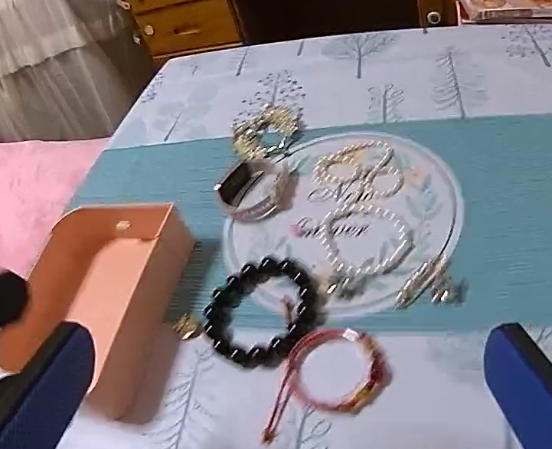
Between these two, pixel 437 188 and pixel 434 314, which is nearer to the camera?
pixel 434 314

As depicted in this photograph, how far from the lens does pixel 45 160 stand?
848 millimetres

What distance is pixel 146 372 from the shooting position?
0.34m

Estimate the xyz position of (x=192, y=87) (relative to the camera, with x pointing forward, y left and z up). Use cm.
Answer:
(60.5, 11.3, 18.2)

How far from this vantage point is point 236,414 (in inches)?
11.69

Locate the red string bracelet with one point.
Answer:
(340, 369)

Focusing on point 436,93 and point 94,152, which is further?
point 94,152

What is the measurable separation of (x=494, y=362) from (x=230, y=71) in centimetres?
56.7

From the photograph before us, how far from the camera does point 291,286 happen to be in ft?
1.17

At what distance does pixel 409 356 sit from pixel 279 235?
0.15 metres

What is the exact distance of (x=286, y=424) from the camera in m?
0.28

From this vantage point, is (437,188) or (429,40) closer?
(437,188)

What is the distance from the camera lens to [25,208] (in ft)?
2.51

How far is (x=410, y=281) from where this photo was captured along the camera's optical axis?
32.3 cm

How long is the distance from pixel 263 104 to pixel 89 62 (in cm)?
102.2

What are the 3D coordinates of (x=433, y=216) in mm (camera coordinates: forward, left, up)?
(359, -125, 5)

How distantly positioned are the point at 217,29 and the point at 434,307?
114.8cm

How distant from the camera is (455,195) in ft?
1.20
